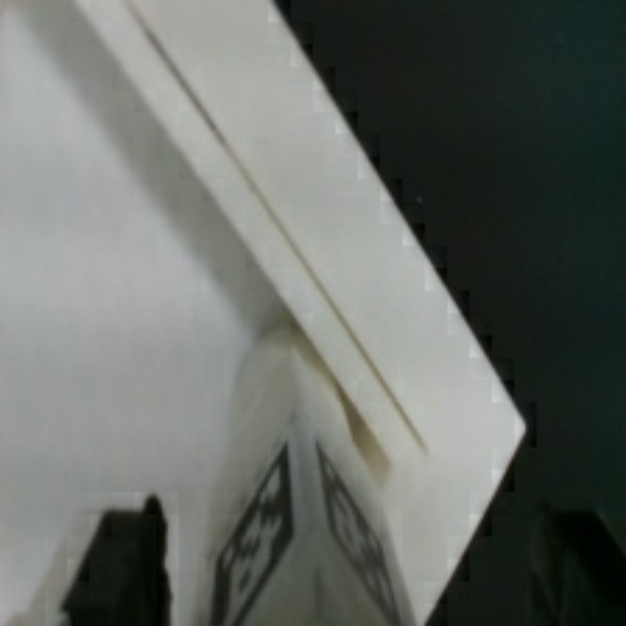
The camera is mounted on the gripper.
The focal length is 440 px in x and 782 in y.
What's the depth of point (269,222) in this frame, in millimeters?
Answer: 106 millimeters
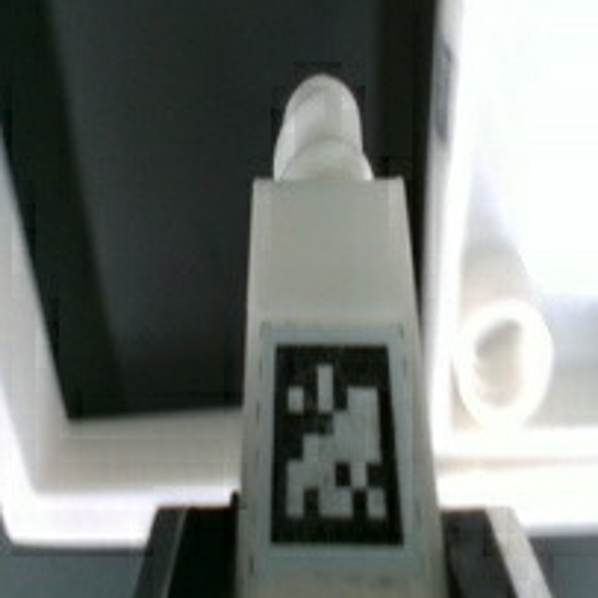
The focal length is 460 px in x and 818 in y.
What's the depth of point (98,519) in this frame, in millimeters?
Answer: 217 millimeters
